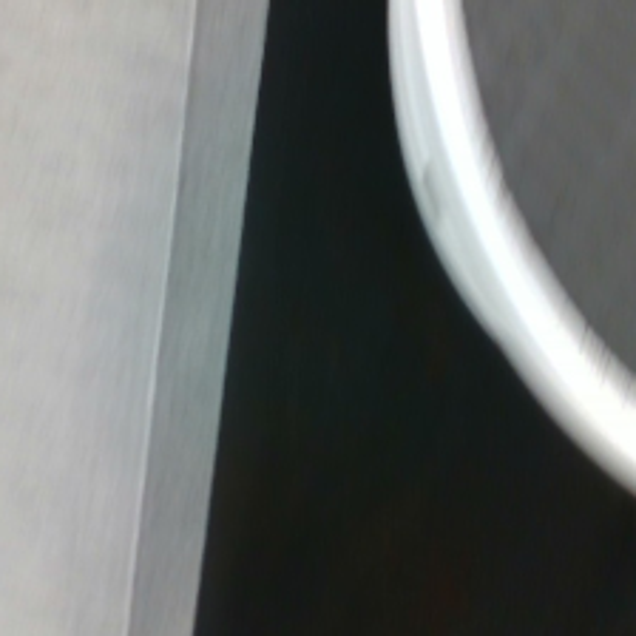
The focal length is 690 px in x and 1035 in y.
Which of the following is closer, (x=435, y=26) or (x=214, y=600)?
(x=435, y=26)

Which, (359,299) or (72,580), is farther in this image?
(72,580)

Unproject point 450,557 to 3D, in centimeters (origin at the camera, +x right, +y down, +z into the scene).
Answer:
(7.4, 9.7, 42.4)

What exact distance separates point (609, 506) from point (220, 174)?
264 mm

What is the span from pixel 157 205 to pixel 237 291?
5.8cm

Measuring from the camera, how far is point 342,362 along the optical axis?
41.9 centimetres

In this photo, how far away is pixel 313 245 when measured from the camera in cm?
41.4

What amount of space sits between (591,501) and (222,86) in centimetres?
27.1

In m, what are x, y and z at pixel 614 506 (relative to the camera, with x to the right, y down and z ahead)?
(0.168, 0.074, 0.414)

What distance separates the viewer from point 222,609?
43.8cm

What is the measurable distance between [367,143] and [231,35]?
0.090 meters

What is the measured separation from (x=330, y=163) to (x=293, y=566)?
0.166 metres

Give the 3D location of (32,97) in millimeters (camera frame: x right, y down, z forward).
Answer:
(-176, -88, 420)

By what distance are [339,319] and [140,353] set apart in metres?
0.123

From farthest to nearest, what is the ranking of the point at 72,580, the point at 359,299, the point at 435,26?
the point at 72,580, the point at 359,299, the point at 435,26

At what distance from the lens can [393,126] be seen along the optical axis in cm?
40.6

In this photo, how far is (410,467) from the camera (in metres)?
0.421

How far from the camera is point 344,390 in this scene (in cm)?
42.0

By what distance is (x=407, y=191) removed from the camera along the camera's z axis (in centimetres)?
40.8

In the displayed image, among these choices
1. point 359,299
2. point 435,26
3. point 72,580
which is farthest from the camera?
point 72,580

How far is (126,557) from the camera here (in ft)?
1.446

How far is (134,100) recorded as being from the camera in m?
0.415
